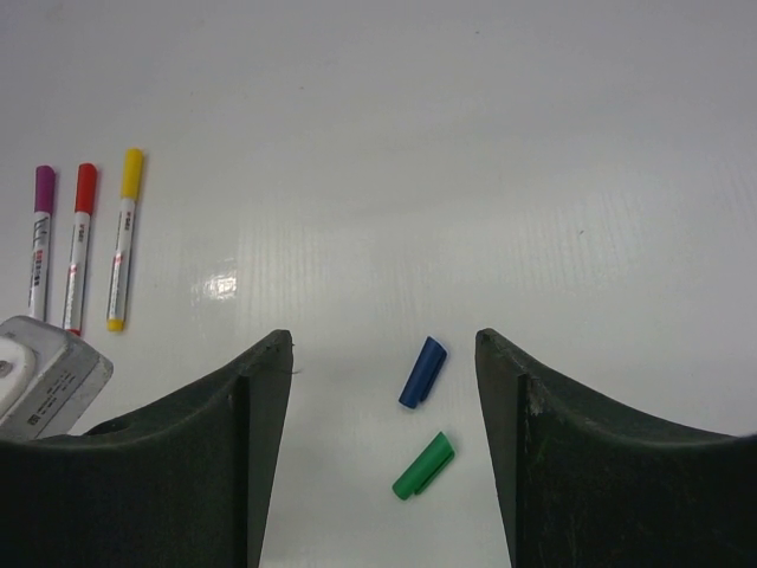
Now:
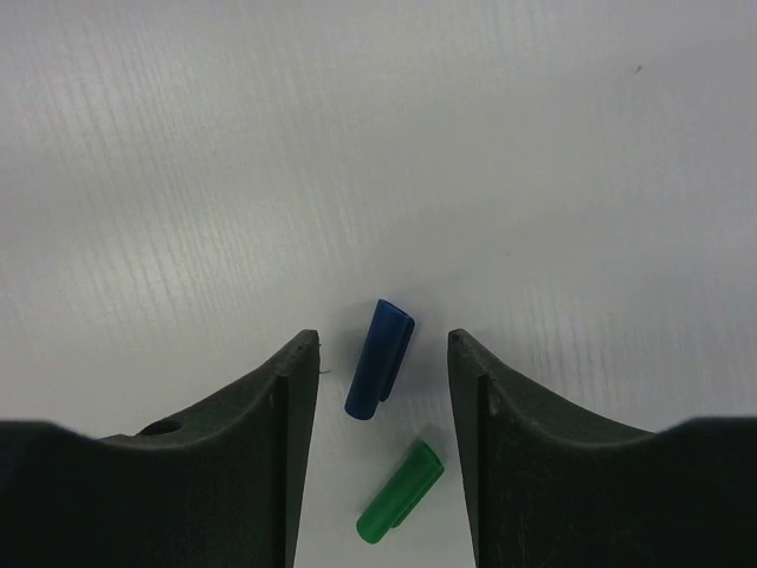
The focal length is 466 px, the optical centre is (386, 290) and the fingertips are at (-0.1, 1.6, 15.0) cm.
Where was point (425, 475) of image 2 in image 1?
[439, 455]
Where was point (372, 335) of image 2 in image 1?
[420, 358]
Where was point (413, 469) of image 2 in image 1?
[435, 446]
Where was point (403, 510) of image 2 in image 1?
[425, 479]
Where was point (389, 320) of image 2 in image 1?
[432, 349]
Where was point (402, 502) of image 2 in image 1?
[425, 468]
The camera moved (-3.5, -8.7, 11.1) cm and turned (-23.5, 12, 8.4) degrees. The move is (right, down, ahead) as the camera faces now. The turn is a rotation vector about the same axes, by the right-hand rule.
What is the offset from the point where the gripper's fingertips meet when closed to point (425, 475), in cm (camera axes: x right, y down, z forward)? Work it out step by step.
In image 1: (439, 455)
Lens distortion: small
Corrected for the turn = (439, 455) rotated by (23.5, -12, -8.4) degrees = (348, 255)
Parallax in y = 255 - 475 = -220 px
Pixels from centre = 255 - 290 = -35 px
Depth = (focal length * move down - pixels from centre * move ahead) / parallax = (466 * (-8.7) - (-35) * 11.1) / (-220) = (-4054.2 - (-388.5)) / (-220) = -3665.7 / (-220) = 16.7 cm
Right of the camera = (x - centre x) * depth / focal length = (425 - 386) * 16.7 / 466 = 1.4 cm
Down from the camera = (y - centre y) * depth / focal length = (475 - 290) * 16.7 / 466 = 6.6 cm
Offset = (right, down, depth) - fingertips = (1.4, 6.6, 16.7) - (-0.1, 1.6, 15.0) = (1.5, 5.0, 1.7) cm
Is that point where the fingertips would close? no
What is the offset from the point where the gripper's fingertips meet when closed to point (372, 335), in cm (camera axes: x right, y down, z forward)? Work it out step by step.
In image 1: (420, 358)
Lens distortion: small
Corrected for the turn = (420, 358) rotated by (23.5, -12, -8.4) degrees = (316, 165)
Parallax in y = 165 - 335 = -170 px
Pixels from centre = 165 - 290 = -125 px
Depth = (focal length * move down - pixels from centre * move ahead) / parallax = (466 * (-8.7) - (-125) * 11.1) / (-170) = (-4054.2 - (-1387.5)) / (-170) = -2666.7 / (-170) = 15.7 cm
Right of the camera = (x - centre x) * depth / focal length = (372 - 386) * 15.7 / 466 = -0.5 cm
Down from the camera = (y - centre y) * depth / focal length = (335 - 290) * 15.7 / 466 = 1.5 cm
Offset = (right, down, depth) - fingertips = (-0.5, 1.5, 15.7) - (-0.1, 1.6, 15.0) = (-0.4, -0.1, 0.7) cm
Is that point where the fingertips would close? yes
